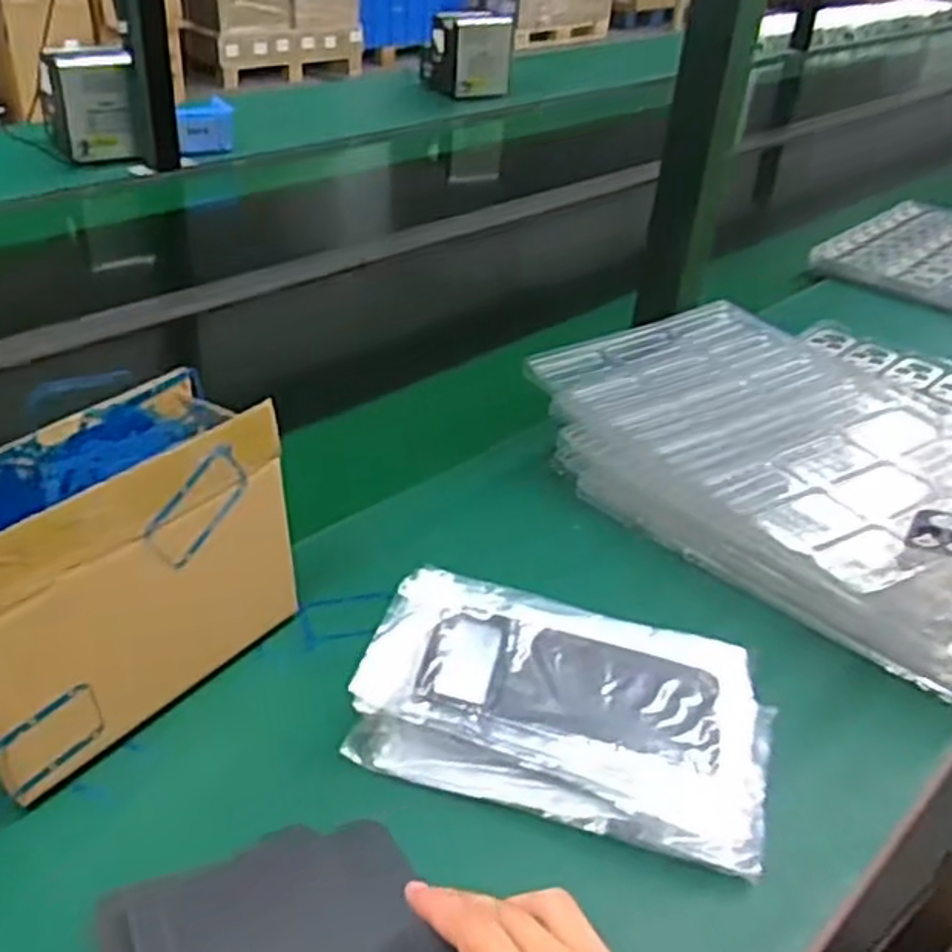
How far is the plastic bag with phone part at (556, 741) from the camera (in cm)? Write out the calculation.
Edges: (358, 662), (768, 780)
True span ≈ 23.2 cm
Span in the image = √((768 - 358)² + (780 - 662)²) = 427 px
Focal length ≈ 910 px
Depth = focal length · true span / span in the image = 910 · 23.2 / 427 = 49.4 cm
